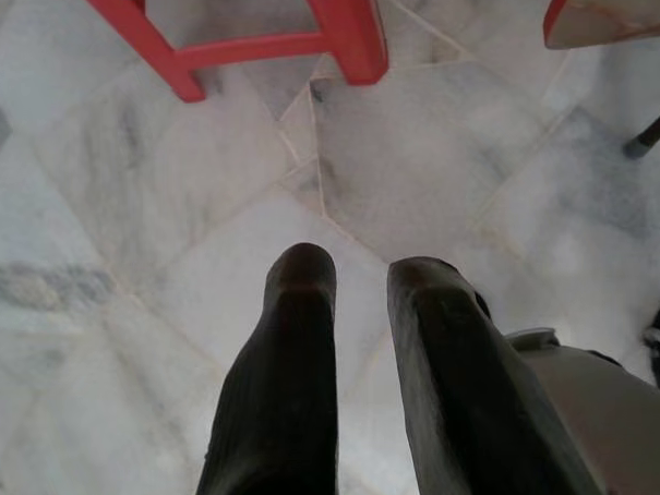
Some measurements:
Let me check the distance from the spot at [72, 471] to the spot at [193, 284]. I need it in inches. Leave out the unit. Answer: 15.5
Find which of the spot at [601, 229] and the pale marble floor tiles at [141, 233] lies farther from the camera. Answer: pale marble floor tiles at [141, 233]
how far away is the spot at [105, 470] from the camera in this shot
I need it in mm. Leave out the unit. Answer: 734
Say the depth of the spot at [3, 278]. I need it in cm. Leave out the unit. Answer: 76.0
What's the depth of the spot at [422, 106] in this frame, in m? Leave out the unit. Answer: 0.629
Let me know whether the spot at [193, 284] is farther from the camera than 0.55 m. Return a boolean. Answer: true
